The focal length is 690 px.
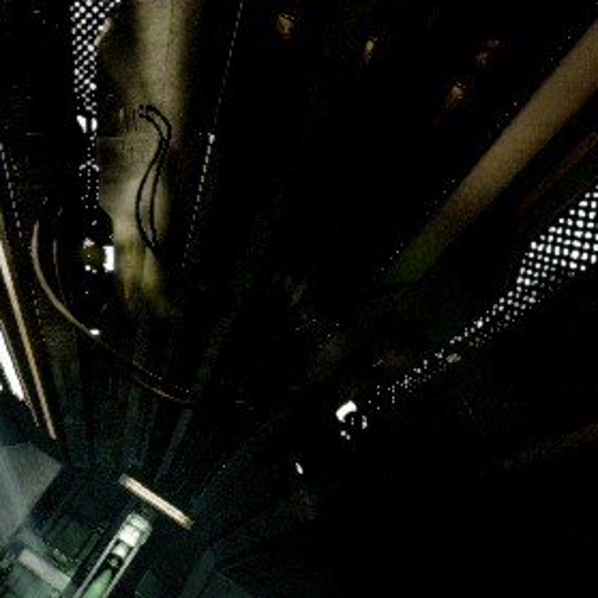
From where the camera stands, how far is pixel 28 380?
8.86m

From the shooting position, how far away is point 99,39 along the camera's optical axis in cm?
352

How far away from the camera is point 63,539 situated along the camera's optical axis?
1282 centimetres

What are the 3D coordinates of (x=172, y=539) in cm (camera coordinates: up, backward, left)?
(-477, -1338, 261)

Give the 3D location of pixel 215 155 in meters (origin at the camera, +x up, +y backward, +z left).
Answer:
(0.97, -4.62, 0.61)

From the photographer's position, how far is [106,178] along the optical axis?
4.63 m

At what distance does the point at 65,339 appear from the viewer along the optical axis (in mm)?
7219

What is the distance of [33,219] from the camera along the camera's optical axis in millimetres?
4981

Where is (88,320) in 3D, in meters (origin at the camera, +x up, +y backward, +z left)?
(-0.23, -7.01, 2.27)

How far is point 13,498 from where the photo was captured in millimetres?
12839

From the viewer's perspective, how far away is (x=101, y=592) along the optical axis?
483 inches

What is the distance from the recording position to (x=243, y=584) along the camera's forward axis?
12.8 m
